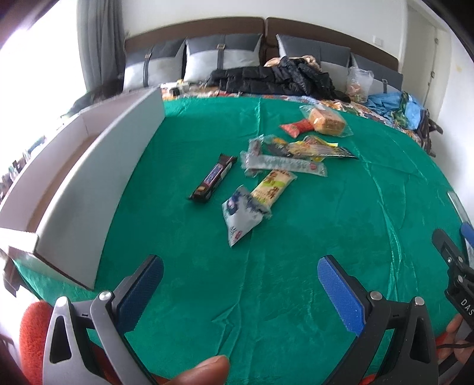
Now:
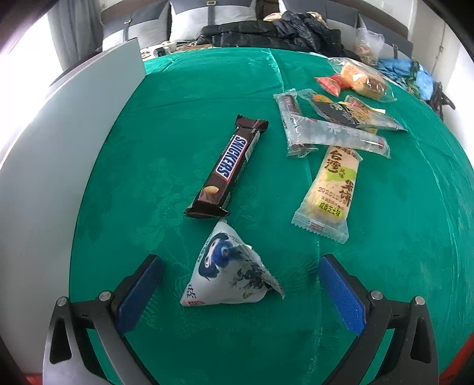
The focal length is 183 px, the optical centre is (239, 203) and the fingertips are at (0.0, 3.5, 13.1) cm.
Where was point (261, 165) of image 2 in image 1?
[230, 181]
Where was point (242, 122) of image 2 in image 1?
[222, 158]
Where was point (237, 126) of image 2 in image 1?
[219, 160]
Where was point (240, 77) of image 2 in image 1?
[230, 125]
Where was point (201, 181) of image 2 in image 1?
[196, 185]
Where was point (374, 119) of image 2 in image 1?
[314, 151]
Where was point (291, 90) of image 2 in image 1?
[260, 136]
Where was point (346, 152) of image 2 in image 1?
[281, 173]
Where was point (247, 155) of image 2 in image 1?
[222, 175]
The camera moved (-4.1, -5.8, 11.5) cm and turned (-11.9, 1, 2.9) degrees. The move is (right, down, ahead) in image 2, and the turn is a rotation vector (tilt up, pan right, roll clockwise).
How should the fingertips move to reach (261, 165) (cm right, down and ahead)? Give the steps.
In image 1: (230, 181)
Lens distortion: small
With the camera's turn undone = (230, 181) rotated by (11.9, -1, -2.9) degrees = (224, 141)
Disparity in x = 224 - 261 = -37 px
Pixels from centre = 224 - 239 = -15 px
Depth = (focal length × move right - pixels from centre × move ahead) / disparity = (183 × (-4.1) - (-15) × 11.5) / (-37) = (-750.3 - (-172.5)) / (-37) = -577.8 / (-37) = 15.6 cm
Right of the camera = (x - centre x) × depth / focal length = (261 - 239) × 15.6 / 183 = 1.9 cm
Down from the camera = (y - centre y) × depth / focal length = (165 - 203) × 15.6 / 183 = -3.2 cm
Offset = (right, down, depth) - fingertips = (1.9, -3.2, 15.6) - (0.0, 3.5, 13.1) = (1.9, -6.7, 2.5) cm
Between the fingers? no
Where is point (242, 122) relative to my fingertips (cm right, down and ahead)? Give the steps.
In image 1: (222, 158)
Lens distortion: small
With the camera's turn undone = (222, 158) rotated by (11.9, -1, -2.9) degrees = (214, 116)
Disparity in x = 214 - 242 = -28 px
Pixels from centre = 214 - 239 = -25 px
Depth = (focal length × move right - pixels from centre × move ahead) / disparity = (183 × (-4.1) - (-25) × 11.5) / (-28) = (-750.3 - (-287.5)) / (-28) = -462.8 / (-28) = 16.5 cm
Right of the camera ≈ 0.3 cm
Down from the camera ≈ -7.8 cm
Offset = (right, down, depth) - fingertips = (0.3, -7.8, 16.5) - (0.0, 3.5, 13.1) = (0.3, -11.3, 3.4) cm
Between the fingers? no
